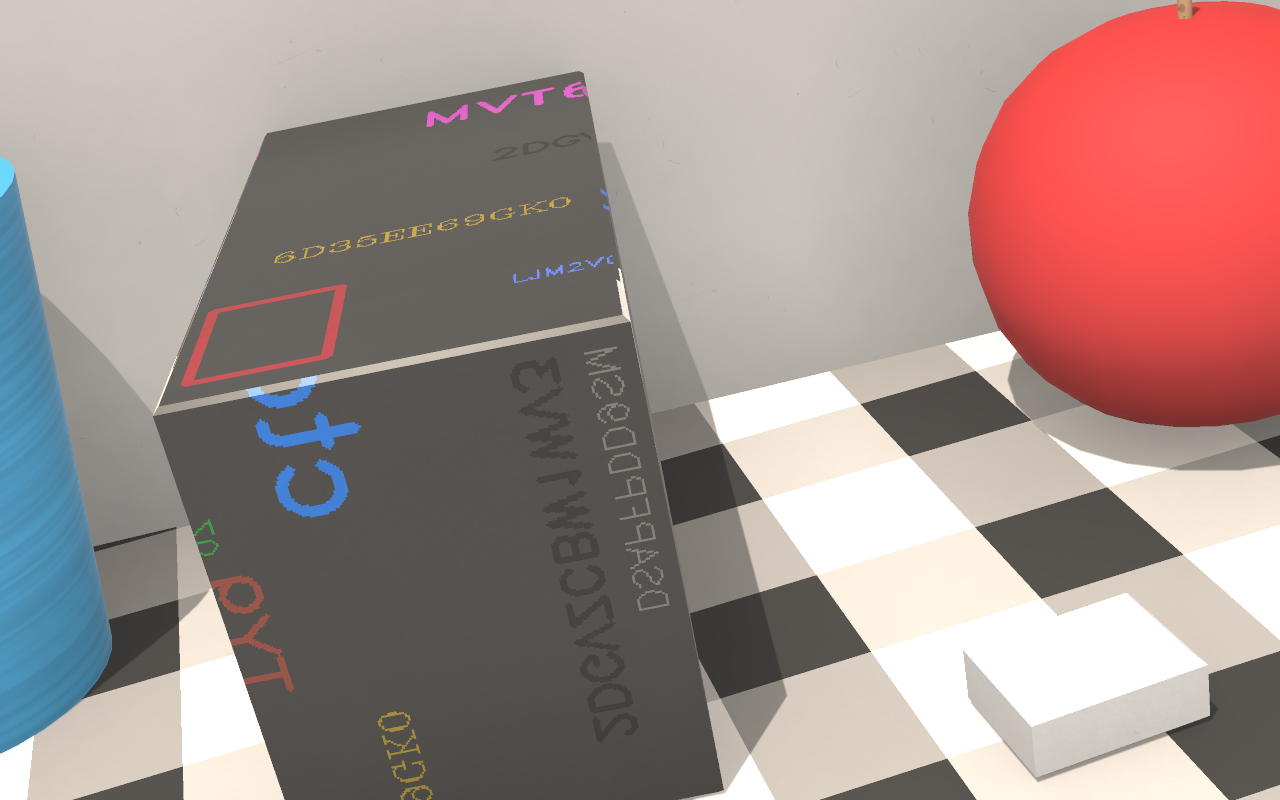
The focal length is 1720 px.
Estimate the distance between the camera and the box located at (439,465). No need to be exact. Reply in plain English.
The camera is 9 inches from the box located at (439,465).
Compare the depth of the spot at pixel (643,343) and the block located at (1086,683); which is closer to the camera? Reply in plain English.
It's the block located at (1086,683).
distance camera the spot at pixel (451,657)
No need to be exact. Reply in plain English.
Estimated at 10 inches.
